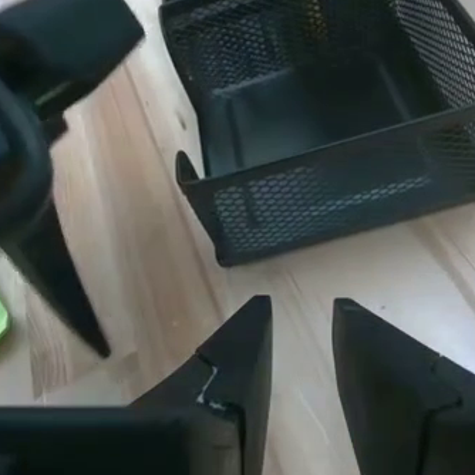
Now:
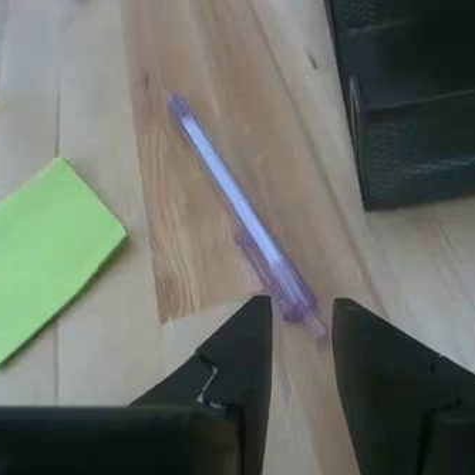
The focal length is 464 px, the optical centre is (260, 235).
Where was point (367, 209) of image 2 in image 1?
[225, 266]
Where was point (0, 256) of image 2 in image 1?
out of view
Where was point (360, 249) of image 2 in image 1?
[221, 306]
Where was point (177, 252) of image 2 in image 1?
[53, 327]
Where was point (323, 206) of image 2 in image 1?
[188, 267]
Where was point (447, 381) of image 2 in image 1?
on the gripper
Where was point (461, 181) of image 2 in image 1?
[305, 232]
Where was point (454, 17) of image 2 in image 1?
[304, 74]
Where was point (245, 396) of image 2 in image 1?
on the gripper
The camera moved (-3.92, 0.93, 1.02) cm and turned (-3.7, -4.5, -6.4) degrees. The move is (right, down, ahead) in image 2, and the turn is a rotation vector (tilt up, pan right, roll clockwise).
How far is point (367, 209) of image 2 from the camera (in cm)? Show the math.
In image 1: (225, 266)
Lens distortion: small
Without the rotation = (225, 266) rotated by (3.7, 4.5, 6.4) degrees = (260, 234)
Parallax in x = 260 - 367 = -107 px
Pixels from centre = 260 - 260 = 0 px
Depth = (focal length * move right - pixels from centre * move ahead) / parallax = (464 * (-3.92) - 0 * 1.02) / (-107) = (-1818.88 - 0) / (-107) = -1818.88 / (-107) = 17.0 cm
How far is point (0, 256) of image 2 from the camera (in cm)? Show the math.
In image 1: out of view, so can't triangulate
Depth: about 20.9 cm
